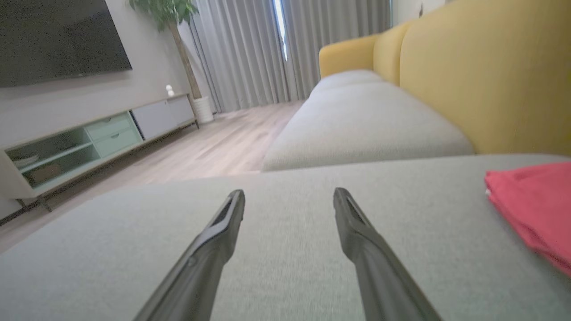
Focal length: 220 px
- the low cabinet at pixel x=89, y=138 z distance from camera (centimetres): 175.4
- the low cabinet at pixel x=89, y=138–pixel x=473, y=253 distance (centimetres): 239.9
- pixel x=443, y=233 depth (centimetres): 22.0
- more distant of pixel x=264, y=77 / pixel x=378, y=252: pixel x=264, y=77
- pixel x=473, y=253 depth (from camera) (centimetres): 19.4
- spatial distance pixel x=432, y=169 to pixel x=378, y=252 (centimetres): 34.0
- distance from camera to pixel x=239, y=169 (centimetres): 147.8
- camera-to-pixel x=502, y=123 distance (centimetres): 45.0
